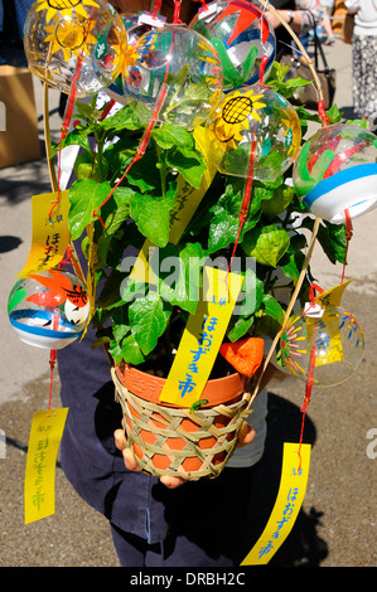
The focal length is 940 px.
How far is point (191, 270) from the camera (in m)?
1.146
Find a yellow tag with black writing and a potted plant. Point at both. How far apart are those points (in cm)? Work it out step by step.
Yellow tag with black writing: at (178, 212), depth ≈ 116.5 cm
Potted plant: at (175, 294), depth ≈ 114.7 cm
Gap across the image ≈ 10.1 cm
Depth gap = 116.5 − 114.7 = 1.8 cm
Total distance = √(gap across the image² + depth gap²) = √(10.1² + 1.8²) = 10.3 cm
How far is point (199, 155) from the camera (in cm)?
113.3
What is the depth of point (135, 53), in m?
1.104
